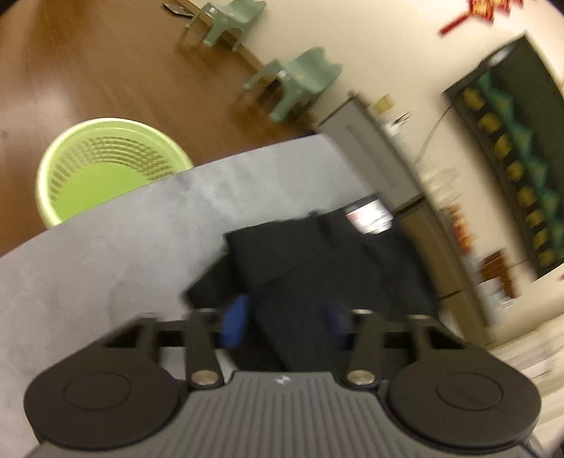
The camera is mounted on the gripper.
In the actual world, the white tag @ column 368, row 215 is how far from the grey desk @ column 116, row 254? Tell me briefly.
Straight line: 265 millimeters.

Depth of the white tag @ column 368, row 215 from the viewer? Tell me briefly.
Roughly 303 millimeters from the viewpoint.

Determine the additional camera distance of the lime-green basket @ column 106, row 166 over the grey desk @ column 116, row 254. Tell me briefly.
Roughly 255 millimeters.

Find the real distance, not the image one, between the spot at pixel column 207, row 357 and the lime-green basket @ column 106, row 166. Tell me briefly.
roughly 459 millimeters

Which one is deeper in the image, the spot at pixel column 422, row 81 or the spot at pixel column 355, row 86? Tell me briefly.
The spot at pixel column 355, row 86 sits farther back.

